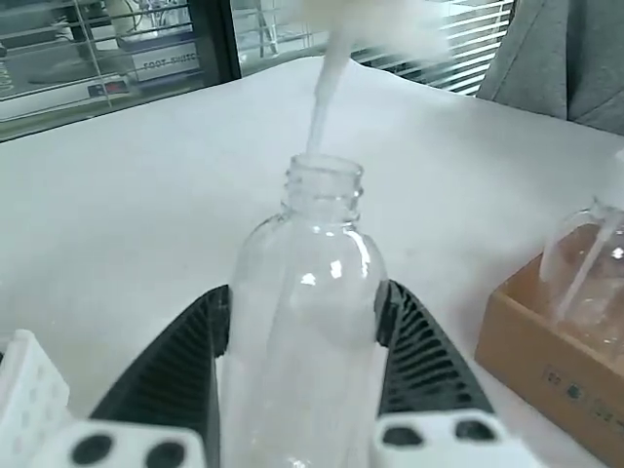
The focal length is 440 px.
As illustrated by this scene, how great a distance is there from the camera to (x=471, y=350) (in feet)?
0.822

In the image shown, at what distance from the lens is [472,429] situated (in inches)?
3.05

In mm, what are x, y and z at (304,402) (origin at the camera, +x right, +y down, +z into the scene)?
(-5, 55, 143)

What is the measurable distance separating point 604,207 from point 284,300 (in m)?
0.127

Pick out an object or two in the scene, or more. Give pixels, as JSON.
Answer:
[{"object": "clear bottle", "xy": [303, 293]}]

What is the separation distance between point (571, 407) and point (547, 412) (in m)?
0.019

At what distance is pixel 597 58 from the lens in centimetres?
43.4

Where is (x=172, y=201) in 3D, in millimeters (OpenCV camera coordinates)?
(-135, -30, 398)

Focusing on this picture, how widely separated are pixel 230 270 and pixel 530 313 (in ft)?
0.657

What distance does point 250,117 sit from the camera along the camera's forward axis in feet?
1.784

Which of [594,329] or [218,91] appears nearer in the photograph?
[594,329]

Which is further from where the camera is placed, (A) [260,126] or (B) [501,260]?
(A) [260,126]

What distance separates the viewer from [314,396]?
143mm

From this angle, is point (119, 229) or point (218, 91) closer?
point (119, 229)

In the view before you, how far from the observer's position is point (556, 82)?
47.0 centimetres

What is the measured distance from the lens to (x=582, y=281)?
18.3 cm

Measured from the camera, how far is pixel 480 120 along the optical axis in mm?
494

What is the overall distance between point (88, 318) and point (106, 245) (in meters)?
0.080
